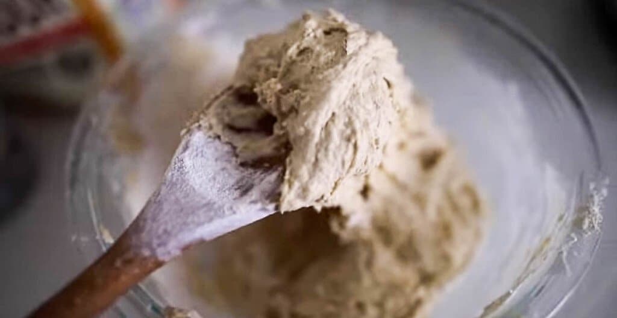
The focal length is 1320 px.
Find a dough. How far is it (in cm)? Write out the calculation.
Pixel: (316, 105)
Edges: (246, 159), (388, 40)
Size in the image = √((388 - 246)² + (159 - 40)²) = 185 px
Physical size ≈ 7.5 cm
Distance from the camera = focal length × physical size / size in the image = 1320 × 7.5 / 185 = 53.5 cm
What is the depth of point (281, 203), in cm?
52.8
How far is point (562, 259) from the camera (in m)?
0.554
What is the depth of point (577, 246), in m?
0.555
